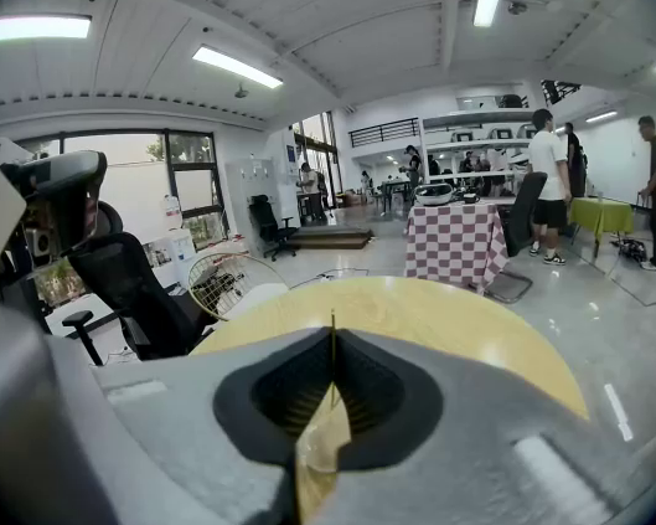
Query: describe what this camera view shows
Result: A wide-angle wrist view over a light wood table in a bright white workshop-like room, with office chairs, cloth-covered tables and several people in the background.
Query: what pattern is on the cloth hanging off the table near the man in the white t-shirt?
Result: It has a checkered pattern of dark reddish and white squares.
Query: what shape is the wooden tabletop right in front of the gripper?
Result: It has a rounded, curved edge.
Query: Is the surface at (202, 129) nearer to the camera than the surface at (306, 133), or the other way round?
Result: surface at (202, 129)
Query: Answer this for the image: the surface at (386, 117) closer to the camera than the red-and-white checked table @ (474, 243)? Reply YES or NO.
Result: NO.
